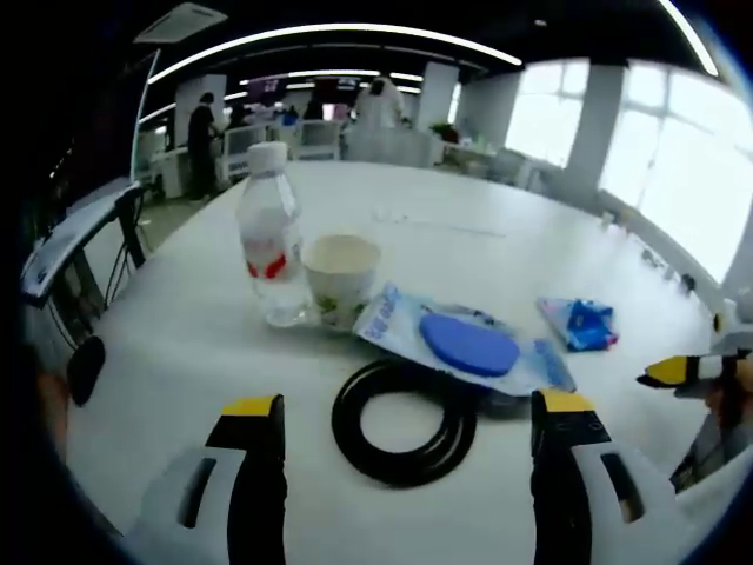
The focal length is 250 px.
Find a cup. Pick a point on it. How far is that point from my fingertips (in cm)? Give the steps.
Where the fingertips would meet: at (396, 386), depth ≈ 12.4 cm
Cup: at (341, 261), depth ≈ 21.6 cm
Forward = object depth − fingertip depth = 21.6 − 12.4 = 9.2 cm
Right of the fingertips ≈ -5.0 cm
Down from the fingertips ≈ -7.5 cm
Total distance = √(forward² + right² + down²) = √(9.2² + (-5.0)² + (-7.5)²) = 12.9 cm
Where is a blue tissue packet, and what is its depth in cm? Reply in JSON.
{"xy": [388, 323], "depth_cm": 22.7}
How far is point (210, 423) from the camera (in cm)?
14.1
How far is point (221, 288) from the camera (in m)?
0.266
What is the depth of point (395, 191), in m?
0.655
